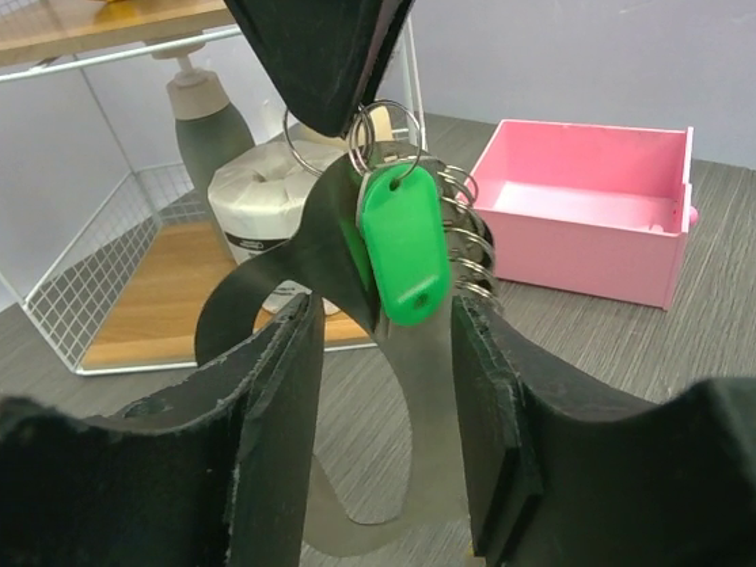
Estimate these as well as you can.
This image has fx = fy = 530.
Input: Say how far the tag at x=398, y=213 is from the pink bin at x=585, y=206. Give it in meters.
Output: roughly 0.411 meters
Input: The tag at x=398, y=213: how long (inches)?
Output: I'd guess 1.6 inches.
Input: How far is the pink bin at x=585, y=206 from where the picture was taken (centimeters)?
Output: Around 50.1 centimeters.
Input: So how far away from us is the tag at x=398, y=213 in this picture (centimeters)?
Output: Looks like 12.9 centimeters.
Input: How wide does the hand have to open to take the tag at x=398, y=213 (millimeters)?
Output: The tag at x=398, y=213: about 20 millimeters.
